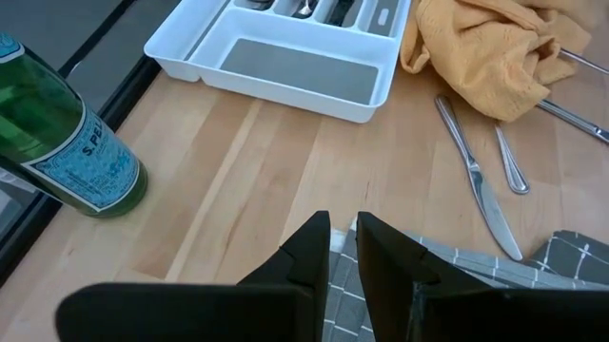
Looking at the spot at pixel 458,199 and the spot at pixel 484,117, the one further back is the spot at pixel 484,117.
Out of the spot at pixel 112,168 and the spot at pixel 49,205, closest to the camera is the spot at pixel 112,168.
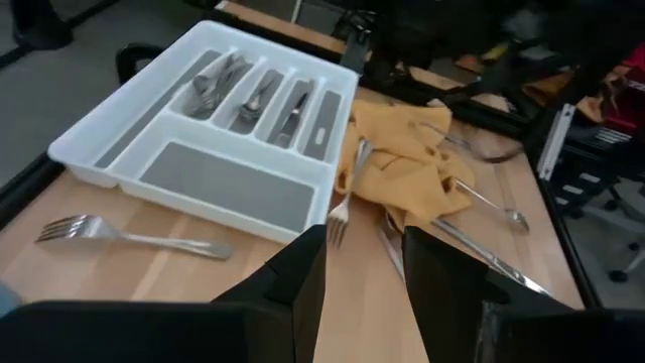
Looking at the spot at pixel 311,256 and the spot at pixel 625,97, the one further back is the spot at pixel 625,97.
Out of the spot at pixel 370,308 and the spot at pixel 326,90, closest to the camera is the spot at pixel 370,308.
